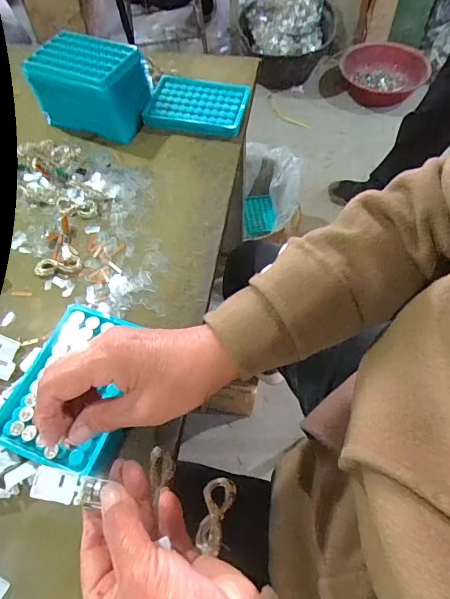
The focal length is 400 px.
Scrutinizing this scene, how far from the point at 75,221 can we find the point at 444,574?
1.464ft

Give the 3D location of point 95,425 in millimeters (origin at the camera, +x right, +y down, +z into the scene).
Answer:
(-85, 83, 261)

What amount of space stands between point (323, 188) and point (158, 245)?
1219 mm

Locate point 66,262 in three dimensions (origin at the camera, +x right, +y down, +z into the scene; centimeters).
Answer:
(-17.1, -4.0, 42.6)

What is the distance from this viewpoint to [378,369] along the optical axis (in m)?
0.270

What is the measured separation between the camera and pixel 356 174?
153.6 cm

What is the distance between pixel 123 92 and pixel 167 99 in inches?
2.88

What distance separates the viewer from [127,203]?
471mm

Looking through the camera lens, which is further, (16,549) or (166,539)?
(16,549)

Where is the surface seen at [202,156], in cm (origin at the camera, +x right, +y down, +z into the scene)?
(-2.9, -18.4, 50.9)

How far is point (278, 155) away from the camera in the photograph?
1.096 m

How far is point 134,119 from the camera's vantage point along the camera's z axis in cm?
51.7

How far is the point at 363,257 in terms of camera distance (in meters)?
0.290

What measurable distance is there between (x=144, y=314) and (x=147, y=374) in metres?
0.157

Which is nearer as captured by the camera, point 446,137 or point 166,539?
point 166,539

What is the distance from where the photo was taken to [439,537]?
176 mm

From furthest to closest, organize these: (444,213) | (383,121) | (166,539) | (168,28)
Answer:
1. (168,28)
2. (383,121)
3. (444,213)
4. (166,539)

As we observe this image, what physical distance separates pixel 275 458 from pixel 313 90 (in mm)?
1612

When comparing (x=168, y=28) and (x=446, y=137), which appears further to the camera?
(x=168, y=28)

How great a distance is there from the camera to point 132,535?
229 millimetres

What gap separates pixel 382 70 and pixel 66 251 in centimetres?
187.3

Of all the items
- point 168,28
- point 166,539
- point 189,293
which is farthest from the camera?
point 168,28

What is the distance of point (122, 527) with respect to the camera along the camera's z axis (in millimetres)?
233
